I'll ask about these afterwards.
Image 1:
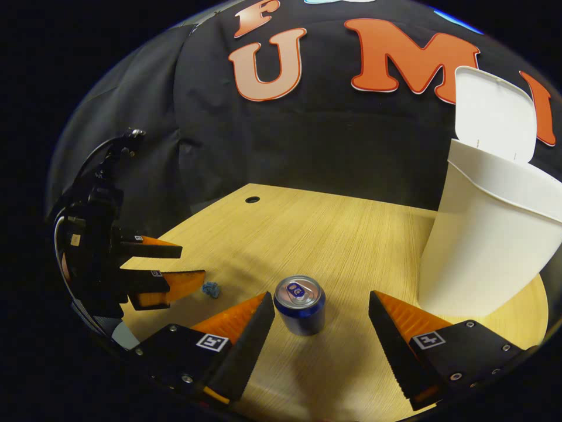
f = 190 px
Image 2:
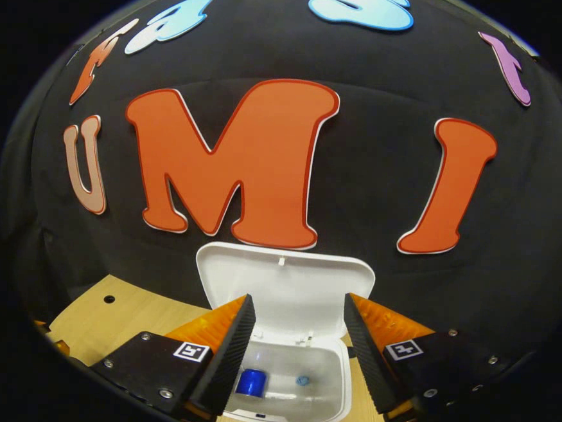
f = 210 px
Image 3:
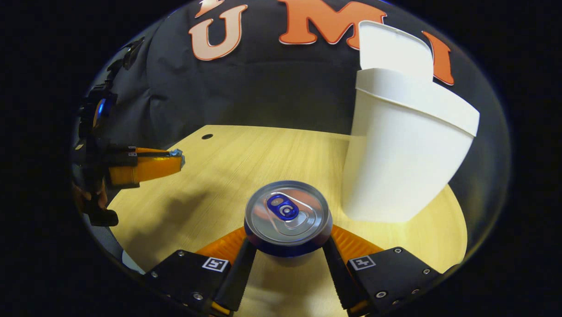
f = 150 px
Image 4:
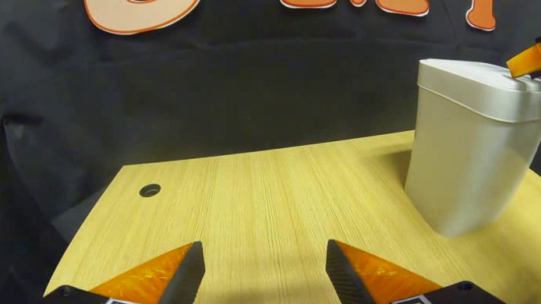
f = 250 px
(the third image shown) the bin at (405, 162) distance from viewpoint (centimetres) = 15
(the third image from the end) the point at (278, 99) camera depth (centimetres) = 25
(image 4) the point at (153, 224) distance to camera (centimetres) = 43
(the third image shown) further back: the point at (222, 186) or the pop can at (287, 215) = point at (222, 186)
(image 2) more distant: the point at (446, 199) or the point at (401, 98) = point at (446, 199)
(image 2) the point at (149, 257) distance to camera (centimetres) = 48
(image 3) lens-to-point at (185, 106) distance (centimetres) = 66
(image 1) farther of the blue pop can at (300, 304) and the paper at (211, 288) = paper
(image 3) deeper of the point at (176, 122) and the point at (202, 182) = point at (176, 122)
